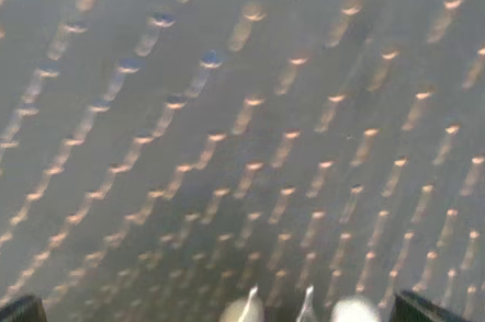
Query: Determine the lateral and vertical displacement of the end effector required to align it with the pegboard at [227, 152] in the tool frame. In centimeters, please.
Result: You point straight at the pegboard at [227, 152] after moving 0.3 cm right and 2.8 cm up.
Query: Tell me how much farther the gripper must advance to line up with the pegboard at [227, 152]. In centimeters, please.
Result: The pegboard at [227, 152] lies ahead of the gripper tips, along the gripper axis, by 5.1 cm.
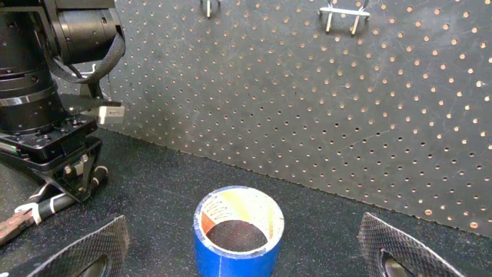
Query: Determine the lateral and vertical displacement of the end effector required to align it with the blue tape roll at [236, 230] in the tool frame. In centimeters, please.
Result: You point straight at the blue tape roll at [236, 230] after moving 1.2 cm left and 15.9 cm down.
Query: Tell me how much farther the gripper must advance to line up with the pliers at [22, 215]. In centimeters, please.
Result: The pliers at [22, 215] lie ahead of the gripper tips, along the gripper axis, by 12.1 cm.
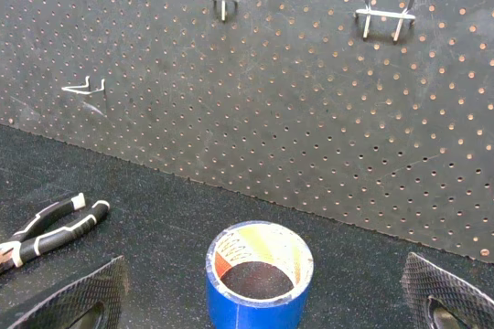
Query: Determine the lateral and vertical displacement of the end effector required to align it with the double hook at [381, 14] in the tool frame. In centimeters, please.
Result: You point straight at the double hook at [381, 14] after moving 10.4 cm right and 6.8 cm up.
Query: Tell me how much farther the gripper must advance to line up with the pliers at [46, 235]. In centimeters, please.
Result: The pliers at [46, 235] lie ahead of the gripper tips, along the gripper axis, by 14.6 cm.
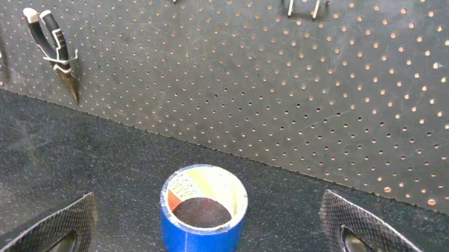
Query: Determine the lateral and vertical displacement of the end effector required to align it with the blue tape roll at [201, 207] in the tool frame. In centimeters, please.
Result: You point straight at the blue tape roll at [201, 207] after moving 1.3 cm left and 16.0 cm down.
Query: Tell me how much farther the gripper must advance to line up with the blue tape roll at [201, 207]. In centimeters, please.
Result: The blue tape roll at [201, 207] lies ahead of the gripper tips, along the gripper axis, by 13.8 cm.
